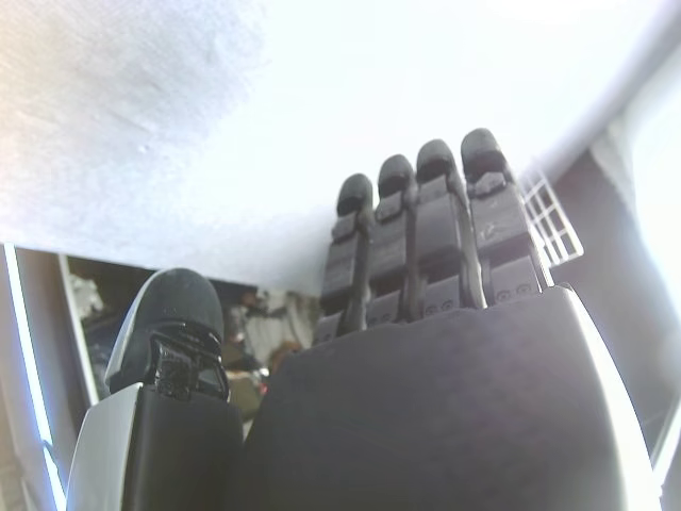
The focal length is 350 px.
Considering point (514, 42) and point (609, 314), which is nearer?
point (514, 42)

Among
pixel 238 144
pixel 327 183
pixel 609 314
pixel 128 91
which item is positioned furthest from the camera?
pixel 609 314

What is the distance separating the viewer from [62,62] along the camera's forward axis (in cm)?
15.4

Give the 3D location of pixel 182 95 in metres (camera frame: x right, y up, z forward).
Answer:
(-0.103, 0.100, 0.198)

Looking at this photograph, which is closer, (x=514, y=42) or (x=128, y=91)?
(x=128, y=91)

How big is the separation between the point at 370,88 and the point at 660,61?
1.236ft

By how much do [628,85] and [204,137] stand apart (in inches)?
19.28

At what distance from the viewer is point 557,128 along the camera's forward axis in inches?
18.20

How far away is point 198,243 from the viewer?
15.08 inches

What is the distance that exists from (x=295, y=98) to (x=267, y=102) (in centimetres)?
1.9

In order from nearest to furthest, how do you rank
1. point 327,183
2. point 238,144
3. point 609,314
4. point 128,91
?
point 128,91 < point 238,144 < point 327,183 < point 609,314

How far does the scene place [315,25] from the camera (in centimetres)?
18.9

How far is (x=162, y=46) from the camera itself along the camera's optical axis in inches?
6.56

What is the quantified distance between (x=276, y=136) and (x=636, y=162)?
1.747 ft

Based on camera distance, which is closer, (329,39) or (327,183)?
(329,39)

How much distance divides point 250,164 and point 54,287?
0.486 meters

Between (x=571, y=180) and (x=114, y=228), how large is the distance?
73.3 cm

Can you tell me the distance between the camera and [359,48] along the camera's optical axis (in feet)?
0.705

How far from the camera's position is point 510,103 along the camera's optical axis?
13.83 inches

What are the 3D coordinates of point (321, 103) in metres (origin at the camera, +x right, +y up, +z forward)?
(-0.030, 0.119, 0.247)

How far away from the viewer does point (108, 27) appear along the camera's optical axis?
14.9 centimetres

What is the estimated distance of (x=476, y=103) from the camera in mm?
327

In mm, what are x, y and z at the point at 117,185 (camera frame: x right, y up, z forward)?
(-176, 62, 249)
